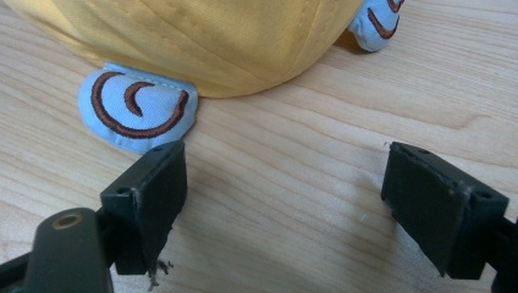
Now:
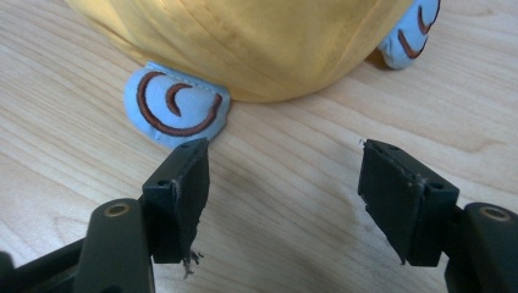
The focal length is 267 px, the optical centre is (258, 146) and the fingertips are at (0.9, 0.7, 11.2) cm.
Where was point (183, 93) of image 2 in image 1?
[144, 92]
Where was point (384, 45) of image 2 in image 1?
[354, 26]
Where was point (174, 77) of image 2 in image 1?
[134, 77]
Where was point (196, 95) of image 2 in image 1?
[159, 93]
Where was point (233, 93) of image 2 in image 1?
[201, 88]
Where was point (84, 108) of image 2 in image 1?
[40, 119]
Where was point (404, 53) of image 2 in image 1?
[377, 33]
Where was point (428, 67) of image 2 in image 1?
[403, 48]
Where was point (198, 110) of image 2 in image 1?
[162, 108]
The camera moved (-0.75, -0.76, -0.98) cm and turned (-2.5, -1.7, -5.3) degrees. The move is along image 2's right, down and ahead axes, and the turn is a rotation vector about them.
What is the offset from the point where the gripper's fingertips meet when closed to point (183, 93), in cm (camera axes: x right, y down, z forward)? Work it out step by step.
In image 1: (144, 92)
Lens distortion: small
With the camera's turn undone = (144, 92) rotated by (2.5, 1.7, 5.3) degrees = (158, 71)
Shift in x = 158 − 183 = -25 px
Pixels from centre = 158 − 258 = -100 px
Depth = (focal length × move right − pixels from centre × move ahead) / shift = (267 × (-0.75) − (-100) × (-0.98)) / (-25) = (-200.25 − 98) / (-25) = -298.25 / (-25) = 11.9 cm
Right of the camera = (x − centre x) × depth / focal length = (183 − 258) × 11.9 / 267 = -3.3 cm
Down from the camera = (y − centre y) × depth / focal length = (93 − 146) × 11.9 / 267 = -2.4 cm
From the fingertips = (right, down, depth) − fingertips = (-3.3, -2.4, 11.9) − (0.9, 0.7, 11.2) = (-4.2, -3.1, 0.7) cm
Would closing now pinch that exact spot? no
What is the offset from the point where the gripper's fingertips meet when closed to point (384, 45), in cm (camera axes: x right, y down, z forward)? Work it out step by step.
In image 1: (354, 26)
Lens distortion: small
With the camera's turn undone = (354, 26) rotated by (2.5, 1.7, 5.3) degrees = (377, 20)
Shift in y = 20 − 45 = -25 px
Pixels from centre = 20 − 146 = -126 px
Depth = (focal length × move down − pixels from centre × move ahead) / shift = (267 × (-0.76) − (-126) × (-0.98)) / (-25) = (-202.92 − 123.48) / (-25) = -326.4 / (-25) = 13.1 cm
Right of the camera = (x − centre x) × depth / focal length = (384 − 258) × 13.1 / 267 = 6.2 cm
Down from the camera = (y − centre y) × depth / focal length = (45 − 146) × 13.1 / 267 = -5.0 cm
From the fingertips = (right, down, depth) − fingertips = (6.2, -5.0, 13.1) − (0.9, 0.7, 11.2) = (5.3, -5.7, 1.9) cm
Would closing now pinch that exact spot? no
